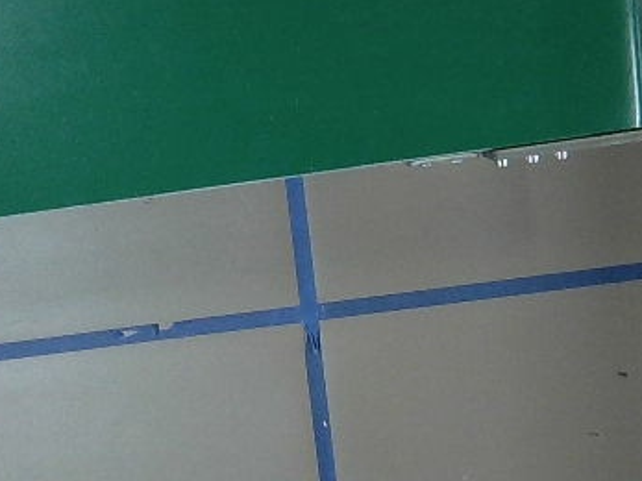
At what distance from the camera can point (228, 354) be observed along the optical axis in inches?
19.67

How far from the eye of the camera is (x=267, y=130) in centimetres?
40.3

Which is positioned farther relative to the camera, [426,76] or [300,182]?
[300,182]

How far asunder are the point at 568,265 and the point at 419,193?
0.10 meters

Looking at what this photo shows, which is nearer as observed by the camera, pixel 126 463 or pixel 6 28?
pixel 6 28

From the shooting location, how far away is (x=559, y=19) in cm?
40.1

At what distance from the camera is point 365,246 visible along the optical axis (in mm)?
491

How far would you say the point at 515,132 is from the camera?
1.338 feet

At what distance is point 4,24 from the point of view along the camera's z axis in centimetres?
39.1

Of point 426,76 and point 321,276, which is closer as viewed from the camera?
point 426,76

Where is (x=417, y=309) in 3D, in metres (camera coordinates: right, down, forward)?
(0.055, 0.040, 0.500)

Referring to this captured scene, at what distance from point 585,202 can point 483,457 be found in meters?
0.16

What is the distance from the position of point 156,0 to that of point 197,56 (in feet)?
0.10

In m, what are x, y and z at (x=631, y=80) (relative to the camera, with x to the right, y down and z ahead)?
(0.144, -0.075, 0.407)

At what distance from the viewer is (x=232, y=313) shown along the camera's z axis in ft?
1.62

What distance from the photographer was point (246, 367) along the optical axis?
0.50 m

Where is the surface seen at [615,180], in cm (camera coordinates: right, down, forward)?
(16.4, -3.4, 49.0)

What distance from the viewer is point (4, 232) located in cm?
47.9

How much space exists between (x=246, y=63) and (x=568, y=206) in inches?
8.14

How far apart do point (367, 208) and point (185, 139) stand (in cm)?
12.6

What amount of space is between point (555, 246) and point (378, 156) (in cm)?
14.5
